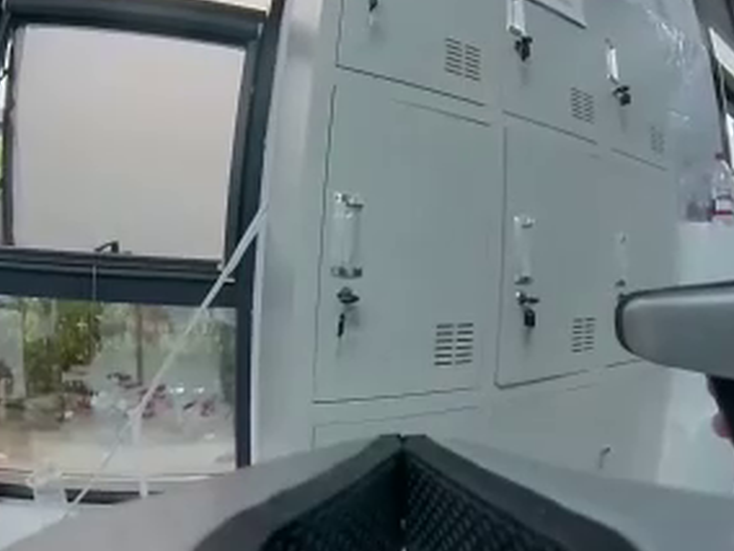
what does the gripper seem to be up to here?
it's facing a bank of closed metal doors, but it isn't clear that any particular task is under way.

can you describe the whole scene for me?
a bank of pale grey metal lockers with handles, keys and vent slots fills the middle of the view, looking tilted. to the left is a dark-framed window with greenery visible through the lower part, and a bottle stands off to the right. parts of the gripper show along the bottom and right edges.

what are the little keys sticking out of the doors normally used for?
they're for locking and unlocking the doors.

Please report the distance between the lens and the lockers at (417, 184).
Approximately 21.5 inches.

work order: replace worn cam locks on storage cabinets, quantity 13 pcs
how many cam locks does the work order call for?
13 pcs

